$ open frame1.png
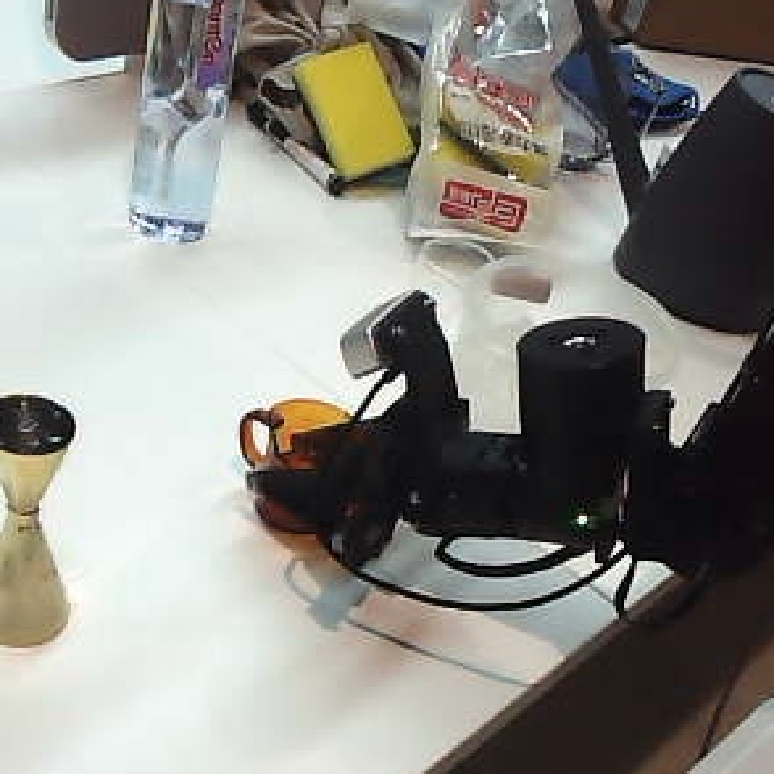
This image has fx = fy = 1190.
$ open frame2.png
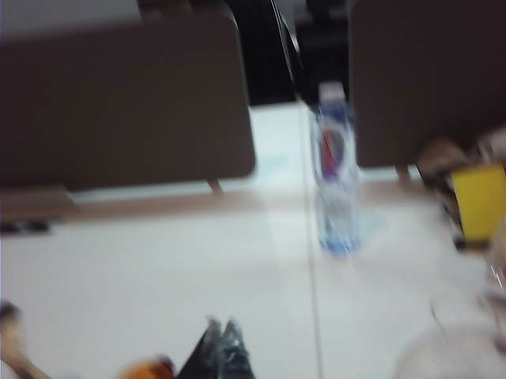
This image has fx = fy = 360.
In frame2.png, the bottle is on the right.
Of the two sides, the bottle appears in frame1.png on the left.
